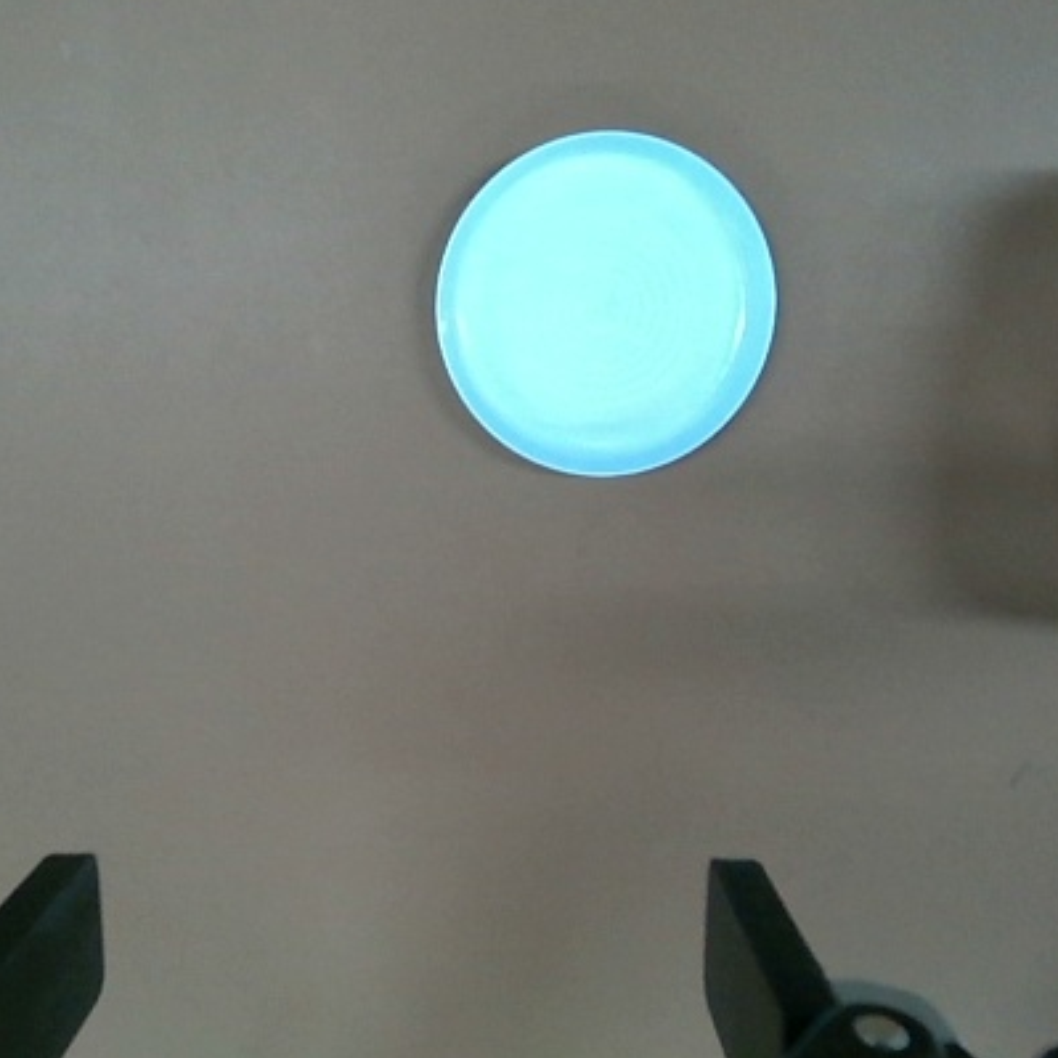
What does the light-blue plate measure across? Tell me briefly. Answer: 185 mm, roughly.
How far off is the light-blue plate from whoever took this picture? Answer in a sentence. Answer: The depth is 573 mm.
